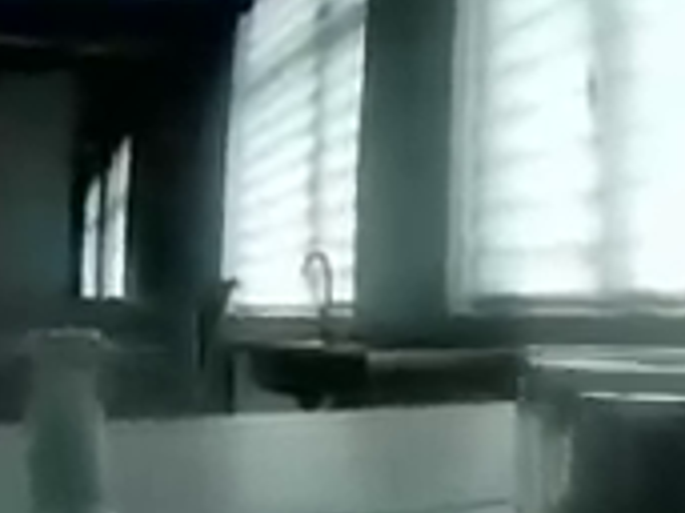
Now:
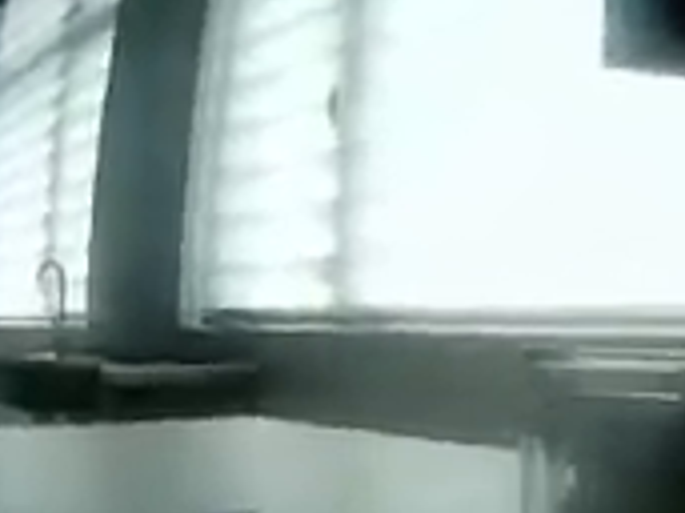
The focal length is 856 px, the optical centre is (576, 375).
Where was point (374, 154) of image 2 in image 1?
[634, 137]
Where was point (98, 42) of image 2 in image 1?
[350, 40]
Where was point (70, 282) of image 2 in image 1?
[335, 272]
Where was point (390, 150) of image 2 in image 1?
[653, 133]
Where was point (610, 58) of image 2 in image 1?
out of view
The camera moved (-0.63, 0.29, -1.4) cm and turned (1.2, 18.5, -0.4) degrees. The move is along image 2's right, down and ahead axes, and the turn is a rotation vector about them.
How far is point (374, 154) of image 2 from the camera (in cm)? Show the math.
Match in image 1: (634, 137)
Lens distortion: too large to triangulate
Estimated depth ≈ 180.7 cm
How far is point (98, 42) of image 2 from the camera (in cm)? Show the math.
Match in image 1: (350, 40)
Lens distortion: too large to triangulate
Estimated depth ≈ 267.0 cm
